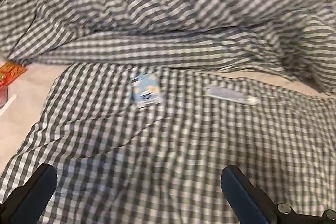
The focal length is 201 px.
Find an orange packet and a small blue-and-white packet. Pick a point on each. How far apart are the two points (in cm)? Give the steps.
Orange packet: at (1, 77), depth ≈ 47.2 cm
Small blue-and-white packet: at (146, 89), depth ≈ 39.7 cm
Difference in the image plane ≈ 41.0 cm
Depth difference = 47.2 - 39.7 = 7.5 cm
Total distance = sqrt(difference in the image plane^2 + depth difference^2) = sqrt(41.0^2 + 7.5^2) = 41.7 cm
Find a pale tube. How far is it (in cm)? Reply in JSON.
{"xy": [230, 94], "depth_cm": 40.1}
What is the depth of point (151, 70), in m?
0.466
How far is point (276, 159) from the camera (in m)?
0.306
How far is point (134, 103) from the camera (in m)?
0.407
